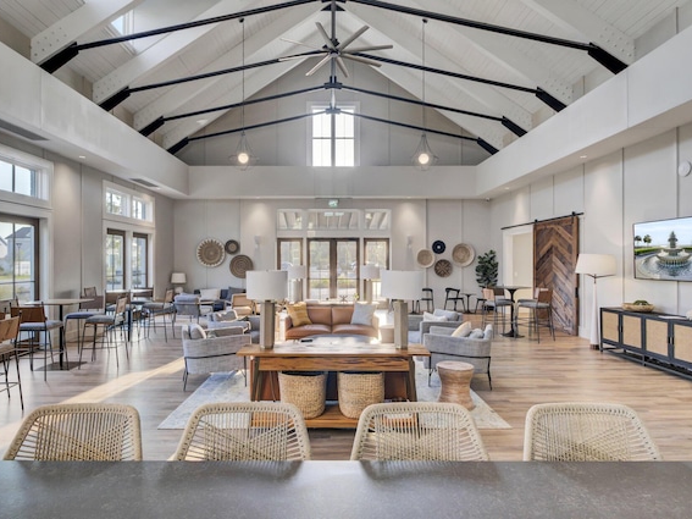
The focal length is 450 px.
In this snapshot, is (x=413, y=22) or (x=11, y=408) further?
(x=413, y=22)

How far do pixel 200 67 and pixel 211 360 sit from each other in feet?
23.5

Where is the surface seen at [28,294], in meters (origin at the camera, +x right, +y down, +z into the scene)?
(-5.18, 0.58, 7.20)

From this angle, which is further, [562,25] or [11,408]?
[562,25]

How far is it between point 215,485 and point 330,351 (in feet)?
9.55

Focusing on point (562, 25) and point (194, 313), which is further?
point (194, 313)

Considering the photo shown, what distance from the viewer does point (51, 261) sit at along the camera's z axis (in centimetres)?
743

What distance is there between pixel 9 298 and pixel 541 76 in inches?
378

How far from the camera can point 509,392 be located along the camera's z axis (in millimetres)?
5149

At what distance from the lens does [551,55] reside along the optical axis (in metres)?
8.01

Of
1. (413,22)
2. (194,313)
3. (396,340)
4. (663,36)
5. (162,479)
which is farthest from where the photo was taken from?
(194,313)

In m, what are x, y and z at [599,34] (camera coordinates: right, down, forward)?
(3.52, -3.12, 6.36)

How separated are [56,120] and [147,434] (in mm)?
4911

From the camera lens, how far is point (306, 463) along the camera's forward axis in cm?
133

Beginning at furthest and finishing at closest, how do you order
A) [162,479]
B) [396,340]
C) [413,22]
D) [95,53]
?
1. [413,22]
2. [95,53]
3. [396,340]
4. [162,479]

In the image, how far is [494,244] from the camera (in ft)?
42.8

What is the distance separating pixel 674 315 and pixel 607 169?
112 inches

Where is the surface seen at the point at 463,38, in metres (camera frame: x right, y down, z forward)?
(2.29, -4.34, 8.91)

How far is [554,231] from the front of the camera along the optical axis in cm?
969

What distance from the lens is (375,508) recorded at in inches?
42.7

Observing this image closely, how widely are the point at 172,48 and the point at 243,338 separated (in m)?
5.48

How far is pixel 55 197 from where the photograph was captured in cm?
758

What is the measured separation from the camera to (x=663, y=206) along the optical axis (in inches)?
259
